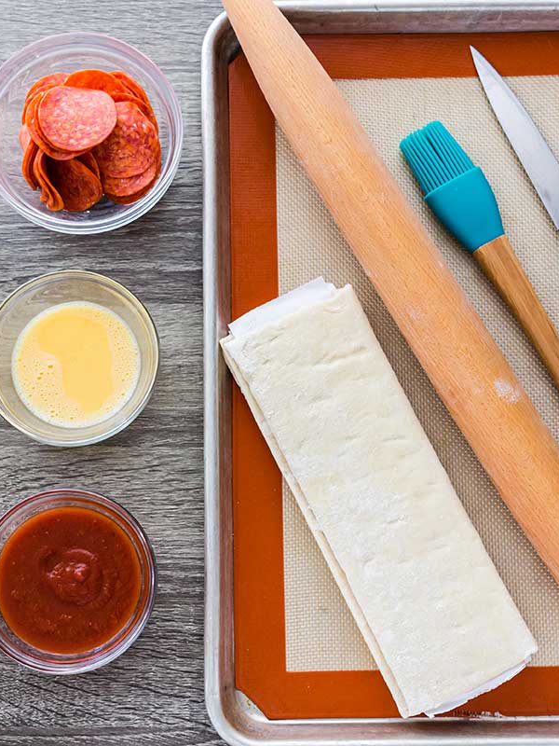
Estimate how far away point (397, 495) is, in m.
0.881
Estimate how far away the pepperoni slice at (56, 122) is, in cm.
89.5
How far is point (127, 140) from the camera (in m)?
0.908
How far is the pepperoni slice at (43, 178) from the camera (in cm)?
90.3
